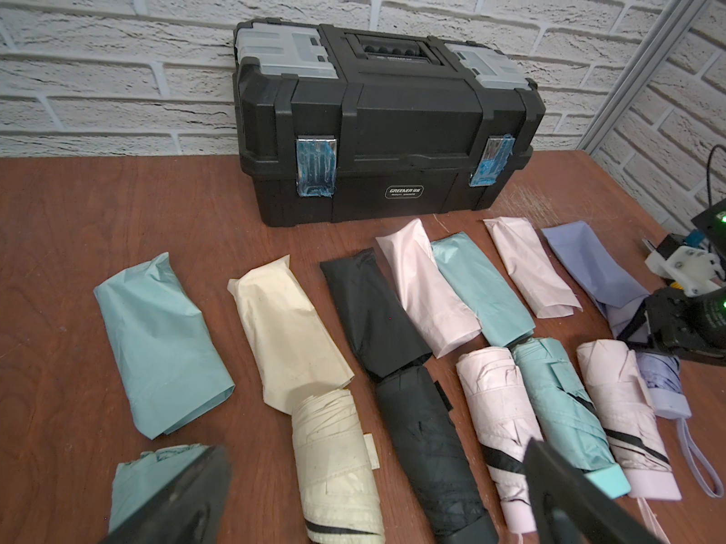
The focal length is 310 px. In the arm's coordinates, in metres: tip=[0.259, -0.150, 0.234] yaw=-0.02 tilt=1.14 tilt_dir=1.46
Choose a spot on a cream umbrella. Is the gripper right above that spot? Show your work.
Cream umbrella: at (337, 465)
Spot straight below the gripper: (334, 500)
Gap right in the image ≈ 0.000 m
Gap up in the image ≈ 0.022 m
Image right, in the arm's axes = (cos(yaw), sin(yaw)) = (cos(-0.02), sin(-0.02)) = (1.000, -0.020)
Image up, in the arm's axes = (-sin(yaw), cos(yaw)) = (0.020, 1.000)
Move = gap right * image right + gap up * image up = 0.000 * (1.000, -0.020) + 0.022 * (0.020, 1.000) = (0.000, 0.022) m
Target = tip + move = (0.259, -0.150) + (0.000, 0.022) = (0.259, -0.128) m
Distance to move = sqrt(0.000^2 + 0.022^2) = 0.022 m
Lined up (within 0.02 m)? 0.022 >= 0.02, so no
